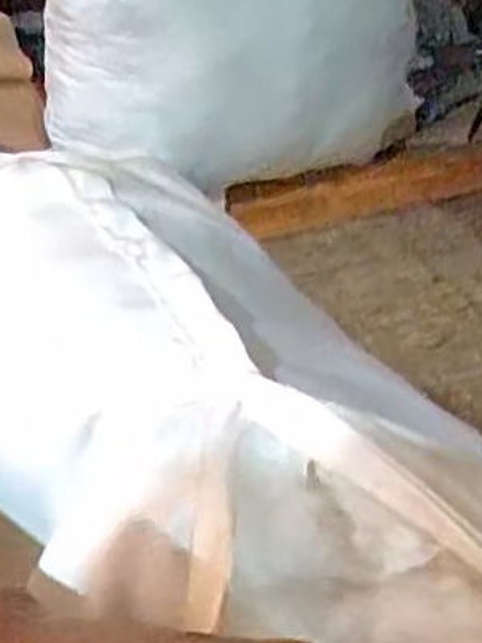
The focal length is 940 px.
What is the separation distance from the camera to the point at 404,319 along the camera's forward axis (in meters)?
1.14

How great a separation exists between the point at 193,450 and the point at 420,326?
882 millimetres

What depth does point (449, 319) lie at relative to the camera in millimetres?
1138

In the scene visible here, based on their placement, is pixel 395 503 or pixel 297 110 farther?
pixel 297 110

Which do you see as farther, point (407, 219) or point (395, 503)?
point (407, 219)

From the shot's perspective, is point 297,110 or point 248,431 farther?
point 297,110

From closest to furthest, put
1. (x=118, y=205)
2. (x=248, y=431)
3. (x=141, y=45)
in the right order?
(x=248, y=431) < (x=118, y=205) < (x=141, y=45)

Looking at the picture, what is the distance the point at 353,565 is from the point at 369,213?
1021 millimetres

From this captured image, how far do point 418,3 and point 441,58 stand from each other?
90 mm

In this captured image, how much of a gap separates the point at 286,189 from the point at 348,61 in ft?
0.82

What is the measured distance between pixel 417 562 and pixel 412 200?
1.06 metres

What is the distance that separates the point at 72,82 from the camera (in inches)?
44.41

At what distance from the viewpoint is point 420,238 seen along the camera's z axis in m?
1.22

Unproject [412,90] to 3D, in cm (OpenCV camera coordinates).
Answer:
(26.3, -35.5, 144.0)

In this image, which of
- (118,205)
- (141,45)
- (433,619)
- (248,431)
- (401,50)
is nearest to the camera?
(433,619)

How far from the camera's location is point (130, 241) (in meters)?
0.37

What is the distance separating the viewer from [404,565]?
0.26m

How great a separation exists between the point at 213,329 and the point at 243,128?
1.02 m

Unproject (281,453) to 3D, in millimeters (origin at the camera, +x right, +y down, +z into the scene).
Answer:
(11, 38, 272)

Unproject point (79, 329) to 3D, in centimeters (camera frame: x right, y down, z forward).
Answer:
(-5.9, 0.3, 33.9)

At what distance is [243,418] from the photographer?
28.0 cm

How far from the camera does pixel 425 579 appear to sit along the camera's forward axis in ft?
0.83

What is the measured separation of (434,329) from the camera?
1.12m
